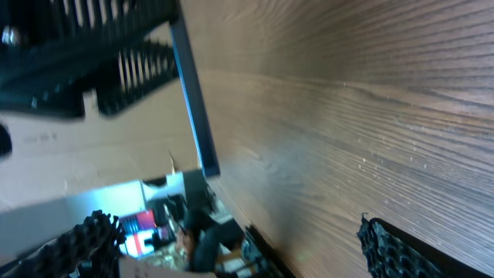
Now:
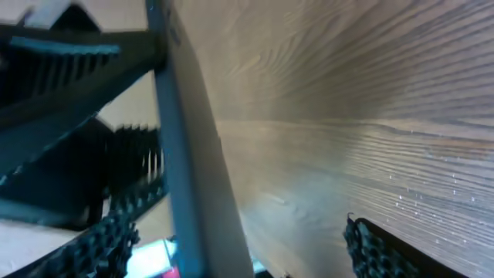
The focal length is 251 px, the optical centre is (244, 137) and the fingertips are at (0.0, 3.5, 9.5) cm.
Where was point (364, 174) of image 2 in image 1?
[336, 136]
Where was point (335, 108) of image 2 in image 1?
[322, 67]
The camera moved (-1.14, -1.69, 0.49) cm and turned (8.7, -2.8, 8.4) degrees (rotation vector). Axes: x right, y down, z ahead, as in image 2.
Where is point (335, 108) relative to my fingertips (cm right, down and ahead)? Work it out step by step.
Match in image 1: (322, 67)
Lens distortion: small
Without the rotation = (322, 67) rotated by (-8.7, 2.8, -8.4) degrees = (325, 95)
Parallax in y = 95 − 108 = -13 px
Pixels from centre = 95 − 137 = -42 px
Depth = (focal length × move down − pixels from centre × move ahead) ÷ parallax = (251 × (-1.69) − (-42) × 0.49) ÷ (-13) = (-424.19 − (-20.58)) ÷ (-13) = -403.61 ÷ (-13) = 31.0 cm
Right of the camera = (x − centre x) × depth ÷ focal length = (335 − 244) × 31.0 ÷ 251 = 11.2 cm
Down from the camera = (y − centre y) × depth ÷ focal length = (108 − 137) × 31.0 ÷ 251 = -3.6 cm
Offset = (right, down, depth) − fingertips = (11.2, -3.6, 31.0) − (0.0, 3.5, 9.5) = (11.2, -7.1, 21.5) cm
Is that point where the fingertips would close? no
